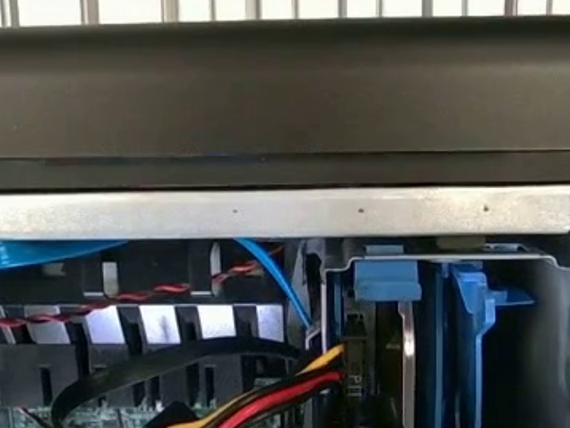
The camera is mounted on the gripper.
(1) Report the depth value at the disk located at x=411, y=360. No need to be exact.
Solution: ~0.17 meters
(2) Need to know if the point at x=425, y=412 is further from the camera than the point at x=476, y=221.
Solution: yep
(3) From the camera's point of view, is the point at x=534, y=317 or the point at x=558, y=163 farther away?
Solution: the point at x=534, y=317
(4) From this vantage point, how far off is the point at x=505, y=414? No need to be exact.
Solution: ~0.22 meters
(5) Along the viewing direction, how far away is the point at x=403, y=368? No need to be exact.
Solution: ~0.17 meters
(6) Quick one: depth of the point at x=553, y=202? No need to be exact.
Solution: ~0.14 meters
